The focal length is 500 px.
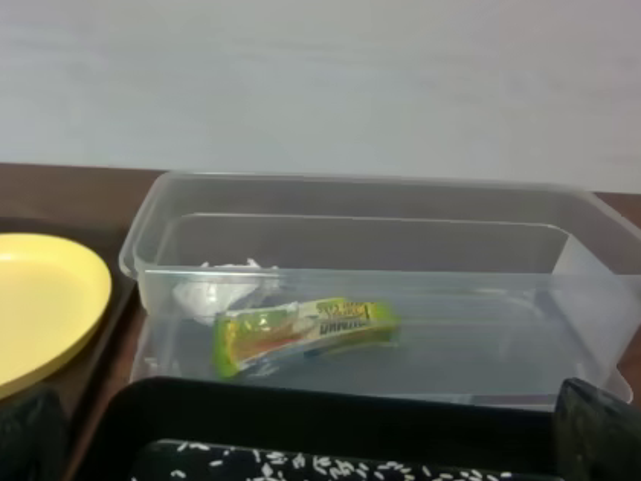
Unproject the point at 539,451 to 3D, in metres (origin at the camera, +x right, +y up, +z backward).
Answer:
(0.117, -0.113, -0.268)

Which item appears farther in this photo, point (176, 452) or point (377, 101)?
point (377, 101)

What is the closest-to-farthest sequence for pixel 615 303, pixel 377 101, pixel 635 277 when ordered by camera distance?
pixel 635 277 → pixel 615 303 → pixel 377 101

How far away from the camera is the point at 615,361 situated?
1.034 ft

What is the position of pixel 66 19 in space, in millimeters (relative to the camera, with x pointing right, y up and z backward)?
(-269, 234, -511)

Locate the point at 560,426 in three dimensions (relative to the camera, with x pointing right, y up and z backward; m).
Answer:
(0.045, -0.035, -0.095)

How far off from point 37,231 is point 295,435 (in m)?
0.32

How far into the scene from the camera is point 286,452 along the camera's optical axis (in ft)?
0.90

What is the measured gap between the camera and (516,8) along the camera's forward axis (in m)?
0.53

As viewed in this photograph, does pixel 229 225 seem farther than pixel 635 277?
Yes

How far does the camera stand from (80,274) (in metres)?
0.38

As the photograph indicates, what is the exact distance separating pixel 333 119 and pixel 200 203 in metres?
0.27

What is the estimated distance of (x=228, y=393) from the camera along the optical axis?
0.855ft

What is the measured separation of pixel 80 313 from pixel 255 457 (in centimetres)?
17.3

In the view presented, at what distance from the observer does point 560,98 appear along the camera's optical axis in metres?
0.58

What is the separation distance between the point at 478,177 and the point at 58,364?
51.0cm

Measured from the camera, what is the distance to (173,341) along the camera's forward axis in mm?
304

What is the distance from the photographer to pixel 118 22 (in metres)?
0.52

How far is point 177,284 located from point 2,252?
23.4 centimetres

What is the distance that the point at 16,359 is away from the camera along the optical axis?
0.31 meters

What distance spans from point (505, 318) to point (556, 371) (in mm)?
68

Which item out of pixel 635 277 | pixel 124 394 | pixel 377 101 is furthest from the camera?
pixel 377 101

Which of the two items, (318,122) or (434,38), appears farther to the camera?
(318,122)
